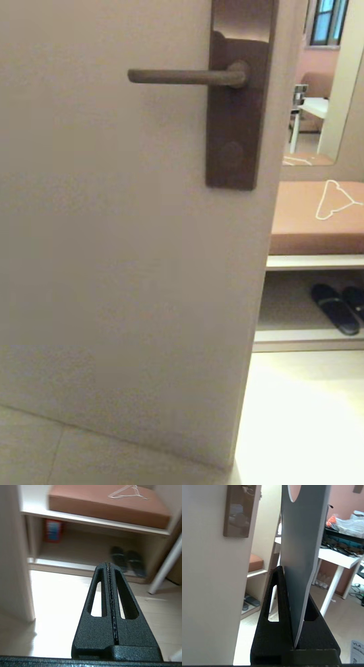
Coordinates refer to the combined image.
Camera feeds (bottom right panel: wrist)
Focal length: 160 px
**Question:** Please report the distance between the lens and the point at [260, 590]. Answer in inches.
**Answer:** 59.9 in.

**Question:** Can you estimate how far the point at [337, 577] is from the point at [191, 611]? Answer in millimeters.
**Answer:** 909 mm.

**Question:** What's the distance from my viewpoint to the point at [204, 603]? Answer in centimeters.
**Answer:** 51.6 cm.

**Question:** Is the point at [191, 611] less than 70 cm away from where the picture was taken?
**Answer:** Yep.

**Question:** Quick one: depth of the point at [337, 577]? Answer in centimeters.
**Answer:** 110.2 cm.

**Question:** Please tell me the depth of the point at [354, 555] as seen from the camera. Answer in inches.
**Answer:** 48.6 in.

